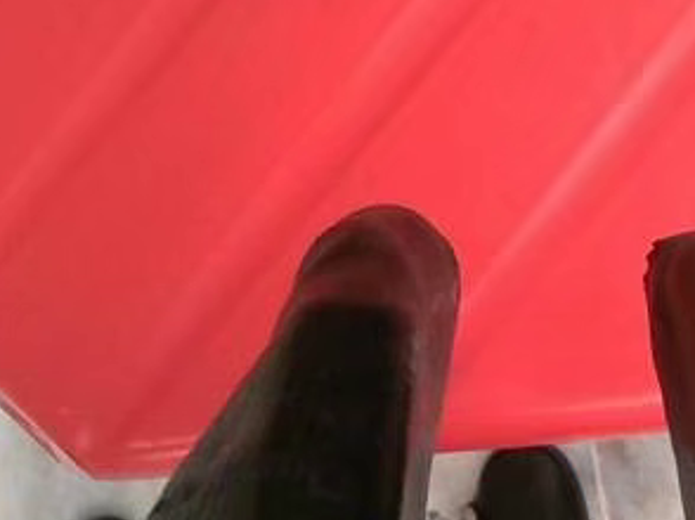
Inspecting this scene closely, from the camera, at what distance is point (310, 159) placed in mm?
206

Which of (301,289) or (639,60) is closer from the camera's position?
(301,289)

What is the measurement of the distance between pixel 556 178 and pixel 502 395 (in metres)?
0.046

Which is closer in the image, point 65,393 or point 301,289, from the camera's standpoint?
point 301,289

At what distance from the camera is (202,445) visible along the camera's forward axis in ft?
0.224

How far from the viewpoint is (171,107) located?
21.6 cm

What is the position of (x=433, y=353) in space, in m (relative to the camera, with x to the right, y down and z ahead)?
(0.007, 0.008, 0.081)

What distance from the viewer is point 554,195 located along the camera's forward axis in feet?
0.625

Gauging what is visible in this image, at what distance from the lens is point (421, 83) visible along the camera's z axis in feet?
0.655

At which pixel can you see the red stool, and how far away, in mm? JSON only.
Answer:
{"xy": [209, 79], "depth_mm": 214}

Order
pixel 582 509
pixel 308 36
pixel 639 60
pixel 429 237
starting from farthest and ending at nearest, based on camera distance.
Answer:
pixel 582 509, pixel 308 36, pixel 639 60, pixel 429 237

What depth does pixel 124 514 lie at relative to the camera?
0.704 m

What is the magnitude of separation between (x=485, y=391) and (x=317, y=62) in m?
0.079

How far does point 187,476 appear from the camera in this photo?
6.6cm

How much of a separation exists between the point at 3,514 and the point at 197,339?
58.0 cm

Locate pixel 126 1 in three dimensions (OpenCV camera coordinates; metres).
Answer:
(-0.049, -0.059, 0.221)

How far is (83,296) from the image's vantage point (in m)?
0.220
